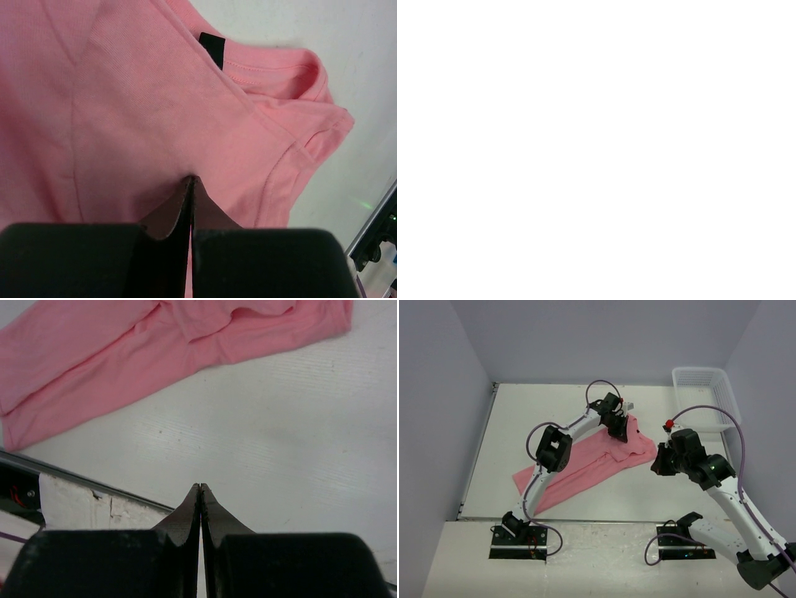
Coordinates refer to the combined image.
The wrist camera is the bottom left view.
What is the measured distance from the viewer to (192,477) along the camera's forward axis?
36.2cm

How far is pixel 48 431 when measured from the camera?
0.439m

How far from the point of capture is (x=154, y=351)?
339 millimetres

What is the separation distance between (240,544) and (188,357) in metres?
0.327

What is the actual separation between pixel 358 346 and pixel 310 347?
50 millimetres

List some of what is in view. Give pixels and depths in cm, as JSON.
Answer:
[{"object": "t-shirt", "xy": [93, 368], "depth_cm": 38.0}]

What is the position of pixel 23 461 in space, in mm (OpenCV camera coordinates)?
(-356, 17, 477)

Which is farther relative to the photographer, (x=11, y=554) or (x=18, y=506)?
(x=11, y=554)

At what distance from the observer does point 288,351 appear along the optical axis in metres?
0.290

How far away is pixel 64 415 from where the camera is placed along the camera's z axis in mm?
419

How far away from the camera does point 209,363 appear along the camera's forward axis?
32.1 centimetres

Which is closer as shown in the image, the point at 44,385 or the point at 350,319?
the point at 350,319

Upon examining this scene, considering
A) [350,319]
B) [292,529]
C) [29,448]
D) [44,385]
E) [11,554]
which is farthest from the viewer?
[11,554]

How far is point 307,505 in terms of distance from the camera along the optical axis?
317 mm

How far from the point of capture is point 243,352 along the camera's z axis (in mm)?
304

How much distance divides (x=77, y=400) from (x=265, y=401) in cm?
30.3

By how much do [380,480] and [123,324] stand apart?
39.5 centimetres

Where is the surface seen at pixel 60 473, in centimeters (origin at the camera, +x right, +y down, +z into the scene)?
(-26.3, 3.8, 44.7)
